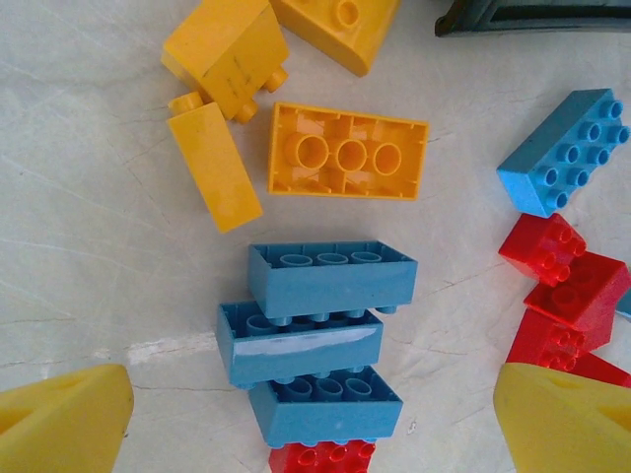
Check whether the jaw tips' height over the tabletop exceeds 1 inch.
yes
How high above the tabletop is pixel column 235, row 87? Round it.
1 inch
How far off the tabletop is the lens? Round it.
6 inches
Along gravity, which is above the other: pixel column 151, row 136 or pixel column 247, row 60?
pixel column 247, row 60
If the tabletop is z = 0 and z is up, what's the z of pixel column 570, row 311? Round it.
1 inch
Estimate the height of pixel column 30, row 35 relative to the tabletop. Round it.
0 inches
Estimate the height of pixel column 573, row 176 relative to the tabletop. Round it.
1 inch
